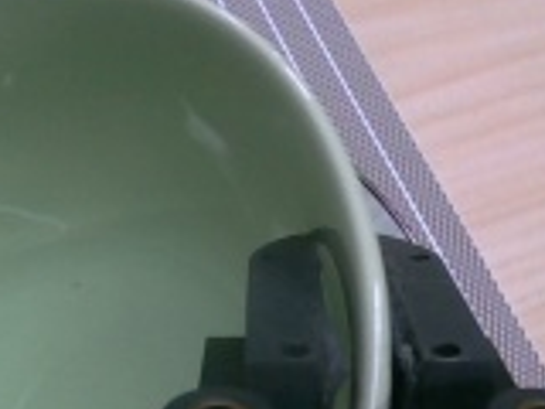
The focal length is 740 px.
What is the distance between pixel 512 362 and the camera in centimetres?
20.1

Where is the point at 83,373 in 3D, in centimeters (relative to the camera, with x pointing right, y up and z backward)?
(-4.4, -4.0, -17.1)

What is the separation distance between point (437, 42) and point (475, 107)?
0.03 metres

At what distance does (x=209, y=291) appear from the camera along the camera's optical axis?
0.17 meters

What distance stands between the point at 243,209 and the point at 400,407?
0.09 m

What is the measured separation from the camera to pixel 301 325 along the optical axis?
82 millimetres

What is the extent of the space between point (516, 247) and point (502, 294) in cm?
1.7

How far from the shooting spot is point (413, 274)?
0.10 meters

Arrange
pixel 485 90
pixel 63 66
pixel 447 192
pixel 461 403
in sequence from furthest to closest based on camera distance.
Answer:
pixel 485 90, pixel 447 192, pixel 63 66, pixel 461 403

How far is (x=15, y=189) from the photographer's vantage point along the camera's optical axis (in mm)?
170

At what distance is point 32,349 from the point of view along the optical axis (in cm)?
17.3

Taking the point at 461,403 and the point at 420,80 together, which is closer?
the point at 461,403

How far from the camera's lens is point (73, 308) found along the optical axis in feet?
0.57

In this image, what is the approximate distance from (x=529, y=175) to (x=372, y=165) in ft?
0.18

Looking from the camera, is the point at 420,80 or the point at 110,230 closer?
the point at 110,230

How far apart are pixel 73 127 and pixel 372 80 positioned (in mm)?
107

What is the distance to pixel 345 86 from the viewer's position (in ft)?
0.77

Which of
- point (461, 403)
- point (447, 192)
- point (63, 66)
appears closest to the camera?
point (461, 403)

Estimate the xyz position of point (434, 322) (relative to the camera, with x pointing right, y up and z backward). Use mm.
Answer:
(18, -13, -82)

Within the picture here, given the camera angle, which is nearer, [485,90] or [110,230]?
[110,230]

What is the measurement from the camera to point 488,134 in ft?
0.79

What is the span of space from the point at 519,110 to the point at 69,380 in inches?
6.58

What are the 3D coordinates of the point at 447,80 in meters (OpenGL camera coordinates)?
(0.058, 0.041, -0.246)
